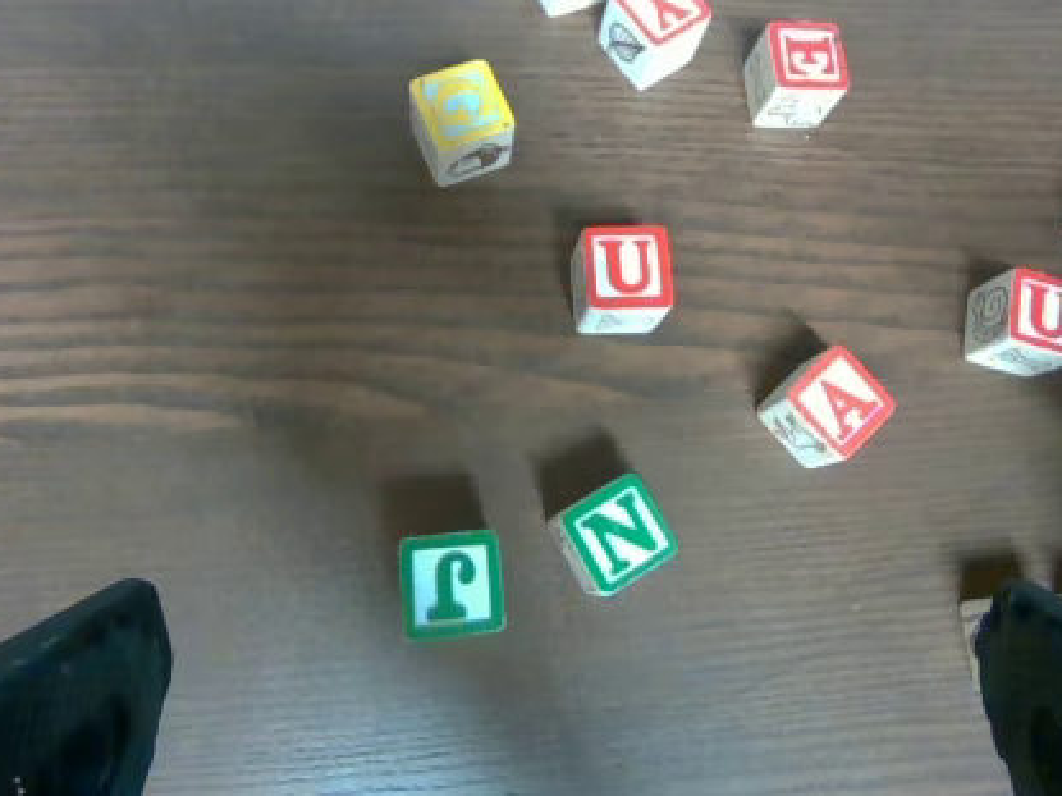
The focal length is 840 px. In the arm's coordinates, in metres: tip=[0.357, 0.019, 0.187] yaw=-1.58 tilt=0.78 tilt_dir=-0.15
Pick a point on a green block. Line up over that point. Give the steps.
Green block: pixel (449, 561)
Going straight down, the gripper lands at: (481, 616)
Gap right in the image: about -0.010 m
Gap up in the image: about 0.015 m
Image right, in the arm's axes = (cos(yaw), sin(yaw)) = (cos(-1.58), sin(-1.58)) = (-0.009, -1.000)
Image up, in the arm's axes = (-sin(yaw), cos(yaw)) = (1.000, -0.009)
Move = gap right * image right + gap up * image up = -0.010 * (-0.009, -1.000) + 0.015 * (1.000, -0.009) = (0.015, 0.010) m
Target = tip + move = (0.357, 0.019) + (0.015, 0.010) = (0.372, 0.029) m
Length of the move = sqrt(0.015^2 + 0.010^2) = 0.018 m
Lined up to begin with (within 0.02 m)? 0.018 < 0.02, so yes
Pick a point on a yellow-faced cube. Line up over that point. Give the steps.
Yellow-faced cube: pixel (461, 106)
Going straight down, the gripper lands at: (481, 616)
Gap right in the image: about -0.015 m
Gap up in the image: about 0.172 m
Image right, in the arm's axes = (cos(yaw), sin(yaw)) = (cos(-1.58), sin(-1.58)) = (-0.009, -1.000)
Image up, in the arm's axes = (-sin(yaw), cos(yaw)) = (1.000, -0.009)
Move = gap right * image right + gap up * image up = -0.015 * (-0.009, -1.000) + 0.172 * (1.000, -0.009) = (0.172, 0.013) m
Target = tip + move = (0.357, 0.019) + (0.172, 0.013) = (0.529, 0.032) m
Length of the move = sqrt(0.172^2 + 0.013^2) = 0.172 m
Lined up to begin with (within 0.02 m)? 0.172 >= 0.02, so no
